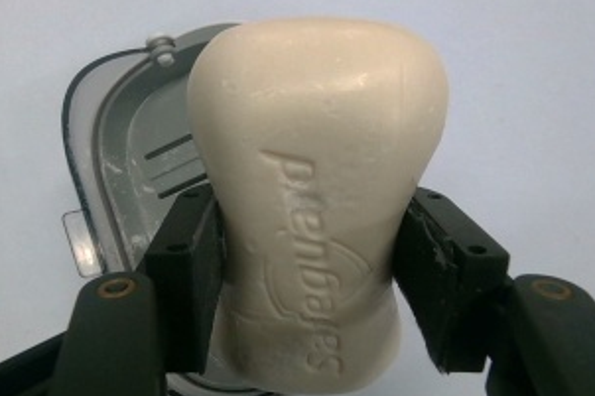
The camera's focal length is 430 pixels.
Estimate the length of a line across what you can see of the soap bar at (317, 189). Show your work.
True size ≈ 8.4 cm
Endpoints: (317, 18), (317, 393)
Apparent size = 393 − 18 = 375 px
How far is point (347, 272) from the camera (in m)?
0.094
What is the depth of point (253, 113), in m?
0.081
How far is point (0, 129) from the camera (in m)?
0.186
